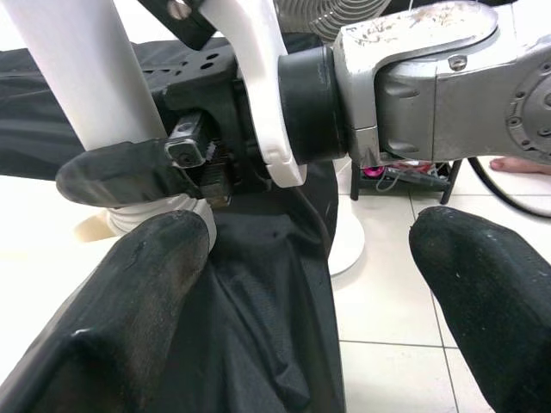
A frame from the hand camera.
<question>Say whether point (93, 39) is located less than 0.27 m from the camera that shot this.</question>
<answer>Yes</answer>
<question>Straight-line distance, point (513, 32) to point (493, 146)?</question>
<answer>The distance is about 0.037 m.</answer>
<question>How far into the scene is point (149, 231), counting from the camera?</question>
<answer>Point (149, 231) sits about 0.078 m away.</answer>
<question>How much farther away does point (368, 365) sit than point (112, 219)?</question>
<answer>Estimated 0.679 m.</answer>
